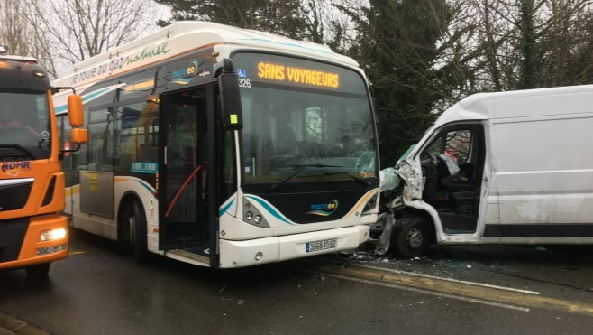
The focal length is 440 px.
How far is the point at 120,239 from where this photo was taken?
7066mm

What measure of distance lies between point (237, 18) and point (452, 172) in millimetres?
13772

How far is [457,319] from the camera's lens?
4.40 metres

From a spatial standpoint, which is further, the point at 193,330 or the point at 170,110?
the point at 170,110

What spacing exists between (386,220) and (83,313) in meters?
4.48

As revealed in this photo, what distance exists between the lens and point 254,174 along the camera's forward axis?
4.96 meters

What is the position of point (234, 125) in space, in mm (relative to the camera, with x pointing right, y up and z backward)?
(-637, 427, -4543)

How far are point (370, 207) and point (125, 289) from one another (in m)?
3.35

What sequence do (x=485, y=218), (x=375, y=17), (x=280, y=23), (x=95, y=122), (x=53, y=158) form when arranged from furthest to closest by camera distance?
(x=280, y=23), (x=375, y=17), (x=95, y=122), (x=485, y=218), (x=53, y=158)

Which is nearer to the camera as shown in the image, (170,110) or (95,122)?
(170,110)

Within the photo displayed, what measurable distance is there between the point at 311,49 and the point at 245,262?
9.57 feet

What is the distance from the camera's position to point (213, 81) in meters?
5.05

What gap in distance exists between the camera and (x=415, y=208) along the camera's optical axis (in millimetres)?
6762

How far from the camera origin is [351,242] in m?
5.73

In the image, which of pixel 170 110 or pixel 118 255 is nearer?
pixel 170 110

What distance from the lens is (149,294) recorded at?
5301 mm

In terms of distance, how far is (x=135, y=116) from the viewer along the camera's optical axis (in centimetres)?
658

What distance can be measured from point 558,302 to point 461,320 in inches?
50.8

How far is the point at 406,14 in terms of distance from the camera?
43.4 feet

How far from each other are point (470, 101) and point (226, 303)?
4564 millimetres

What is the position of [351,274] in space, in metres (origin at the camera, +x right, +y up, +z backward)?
(0.75, -1.46, -6.00)

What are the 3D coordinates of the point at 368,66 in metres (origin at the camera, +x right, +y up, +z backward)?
(2.31, 3.25, -14.20)

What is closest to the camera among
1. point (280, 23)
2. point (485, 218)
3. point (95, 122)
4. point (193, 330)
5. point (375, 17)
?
point (193, 330)
